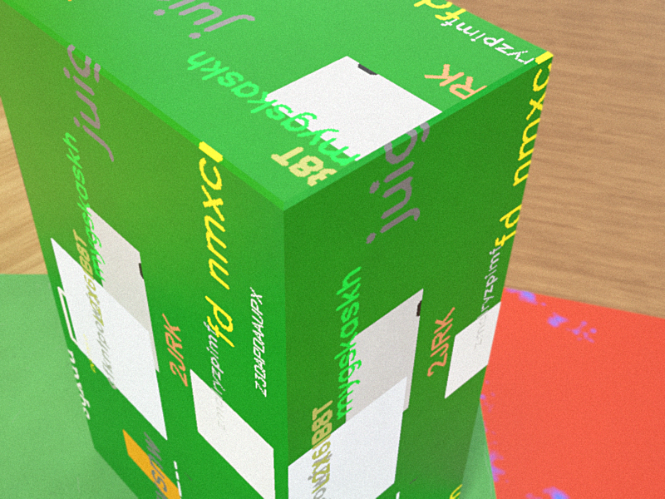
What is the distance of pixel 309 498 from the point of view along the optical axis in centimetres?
19.7

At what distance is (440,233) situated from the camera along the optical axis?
17.5cm

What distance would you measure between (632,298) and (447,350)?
156.3 cm

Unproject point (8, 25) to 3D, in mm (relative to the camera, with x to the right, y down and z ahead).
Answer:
(-64, -44, 183)

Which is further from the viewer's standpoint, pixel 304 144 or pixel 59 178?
pixel 59 178

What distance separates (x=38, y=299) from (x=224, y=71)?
0.214 meters

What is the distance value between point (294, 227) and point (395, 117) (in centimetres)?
2.7

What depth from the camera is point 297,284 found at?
0.149m

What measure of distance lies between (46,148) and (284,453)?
83mm

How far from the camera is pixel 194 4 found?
17.8 cm

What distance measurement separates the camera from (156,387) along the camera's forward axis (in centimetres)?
22.1

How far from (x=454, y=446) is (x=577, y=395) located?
1.341ft

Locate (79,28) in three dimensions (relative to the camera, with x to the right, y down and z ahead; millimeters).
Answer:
(-47, -41, 171)

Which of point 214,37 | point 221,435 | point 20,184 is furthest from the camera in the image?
point 20,184

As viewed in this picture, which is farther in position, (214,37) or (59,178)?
(59,178)

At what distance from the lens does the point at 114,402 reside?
25.6 centimetres

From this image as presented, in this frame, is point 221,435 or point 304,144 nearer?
point 304,144

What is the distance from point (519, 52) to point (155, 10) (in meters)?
0.069

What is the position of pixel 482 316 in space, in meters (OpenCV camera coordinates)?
(0.034, 0.015, 0.211)

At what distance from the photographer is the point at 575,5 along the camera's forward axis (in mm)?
2467

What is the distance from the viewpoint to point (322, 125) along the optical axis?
15.0cm

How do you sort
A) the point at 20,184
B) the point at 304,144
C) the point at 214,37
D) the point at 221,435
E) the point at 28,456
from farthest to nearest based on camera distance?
the point at 20,184 → the point at 28,456 → the point at 221,435 → the point at 214,37 → the point at 304,144

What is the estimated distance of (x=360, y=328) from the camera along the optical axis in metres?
0.172
